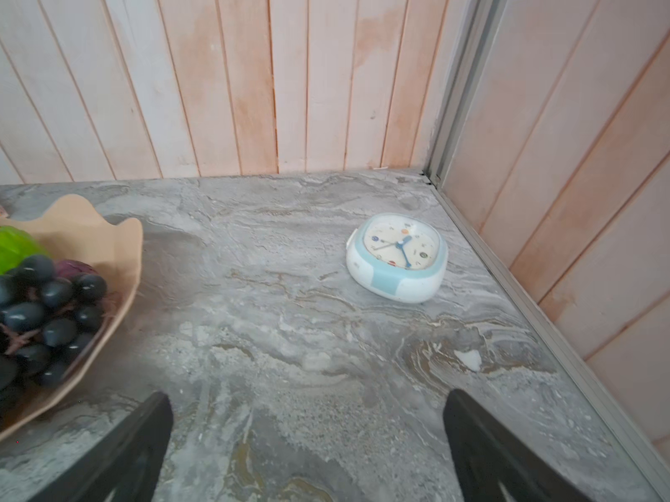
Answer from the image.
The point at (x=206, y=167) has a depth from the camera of 18 in.
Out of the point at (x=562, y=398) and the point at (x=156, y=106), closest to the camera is the point at (x=562, y=398).
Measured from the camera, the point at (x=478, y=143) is 18 in away.
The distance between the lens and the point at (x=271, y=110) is 17 in.
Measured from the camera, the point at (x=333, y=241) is 14 in away.
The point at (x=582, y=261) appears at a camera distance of 13 in.
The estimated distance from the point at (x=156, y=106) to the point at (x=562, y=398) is 22 in.
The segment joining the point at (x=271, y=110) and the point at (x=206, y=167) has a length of 6 in.
